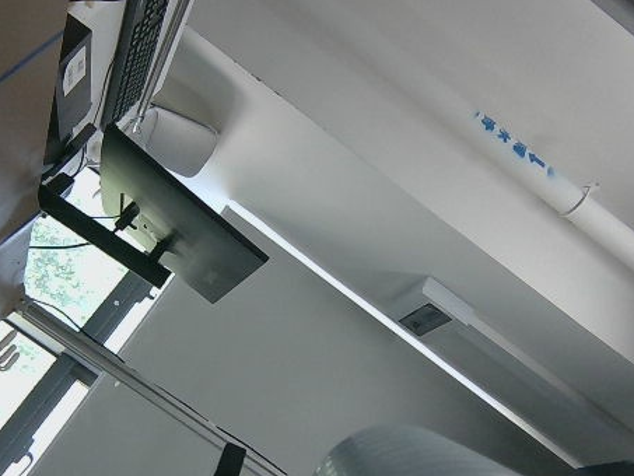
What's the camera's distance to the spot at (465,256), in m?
Looks like 2.502 metres.
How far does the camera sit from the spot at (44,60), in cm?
About 69.8 centimetres.
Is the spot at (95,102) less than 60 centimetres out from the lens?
No
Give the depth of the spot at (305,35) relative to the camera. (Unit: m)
Approximately 2.480 metres.
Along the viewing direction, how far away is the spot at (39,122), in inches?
Somewhere near 31.4 inches.
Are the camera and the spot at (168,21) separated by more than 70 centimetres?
Yes
